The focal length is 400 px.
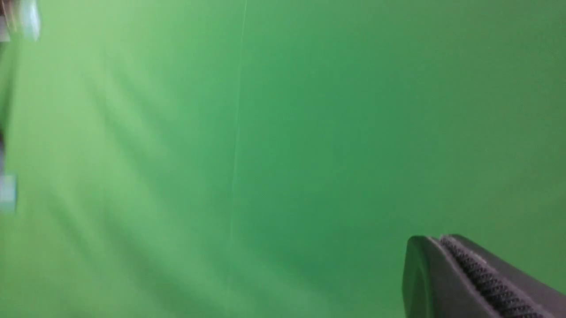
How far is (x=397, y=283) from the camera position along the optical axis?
13.42 inches

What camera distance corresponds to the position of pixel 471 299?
8.6 cm

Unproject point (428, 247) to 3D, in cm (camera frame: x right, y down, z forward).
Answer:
(3.8, 2.2, 10.5)

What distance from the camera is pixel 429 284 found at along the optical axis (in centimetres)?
9.2

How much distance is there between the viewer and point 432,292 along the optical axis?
90 mm

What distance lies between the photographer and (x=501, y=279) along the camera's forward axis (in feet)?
0.302

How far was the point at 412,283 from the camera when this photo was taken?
0.108 metres

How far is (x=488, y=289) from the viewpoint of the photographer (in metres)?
0.089

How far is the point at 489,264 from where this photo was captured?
98 mm

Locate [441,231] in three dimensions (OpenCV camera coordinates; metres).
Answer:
(0.130, 0.056, 0.331)

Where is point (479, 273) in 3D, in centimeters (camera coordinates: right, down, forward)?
(4.6, 2.6, 9.5)

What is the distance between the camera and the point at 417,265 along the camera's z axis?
10.4 centimetres
